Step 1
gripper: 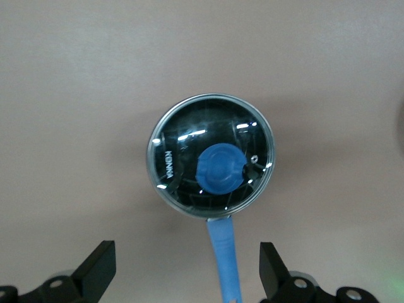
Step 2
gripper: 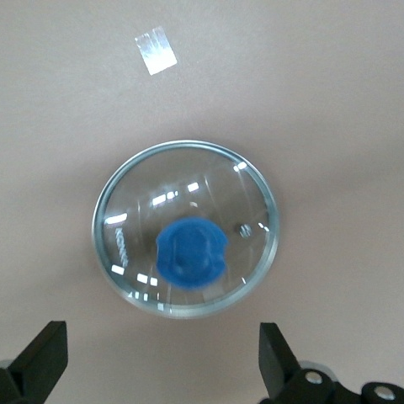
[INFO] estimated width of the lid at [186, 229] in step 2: 16.9 cm.
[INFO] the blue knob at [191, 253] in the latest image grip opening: 5.2 cm.
